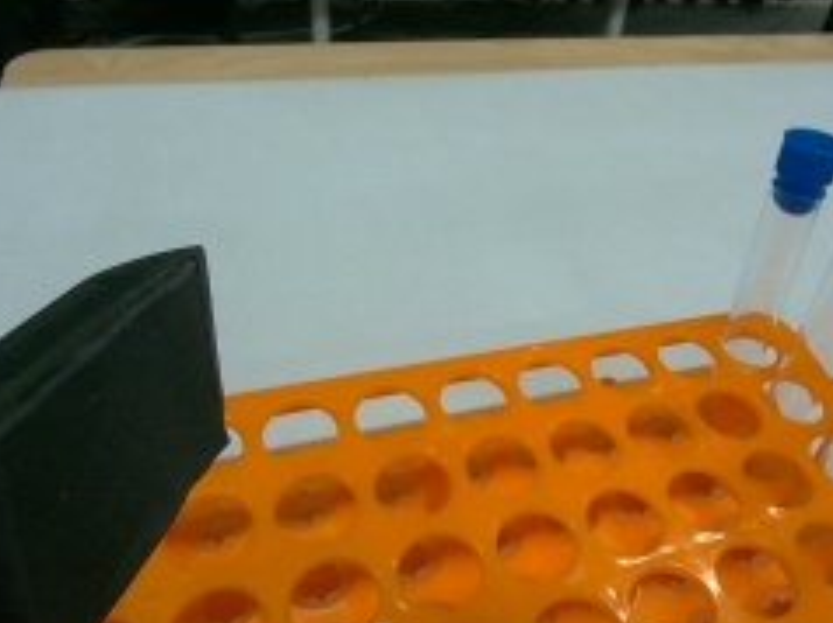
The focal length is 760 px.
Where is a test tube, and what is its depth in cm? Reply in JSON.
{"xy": [810, 155], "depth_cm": 19.7}
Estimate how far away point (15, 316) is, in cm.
27.0
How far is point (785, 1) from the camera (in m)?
2.736
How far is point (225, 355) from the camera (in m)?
0.270
